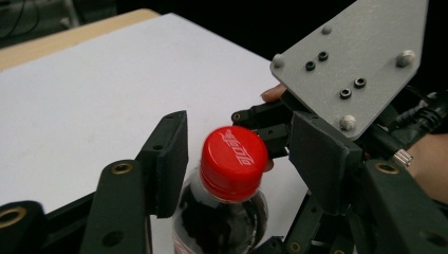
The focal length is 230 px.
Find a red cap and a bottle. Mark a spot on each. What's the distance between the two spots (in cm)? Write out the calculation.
Red cap: pixel (234, 160), depth ≈ 10.0 cm
Bottle: pixel (220, 217), depth ≈ 12.0 cm
Difference across the image ≈ 3.4 cm
Depth difference = 12.0 − 10.0 = 2.0 cm
Distance = √(difference across the image² + depth difference²) = √(3.4² + 2.0²) = 3.9 cm
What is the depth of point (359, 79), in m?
0.091
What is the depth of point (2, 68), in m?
0.379
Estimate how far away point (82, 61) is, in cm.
41.7
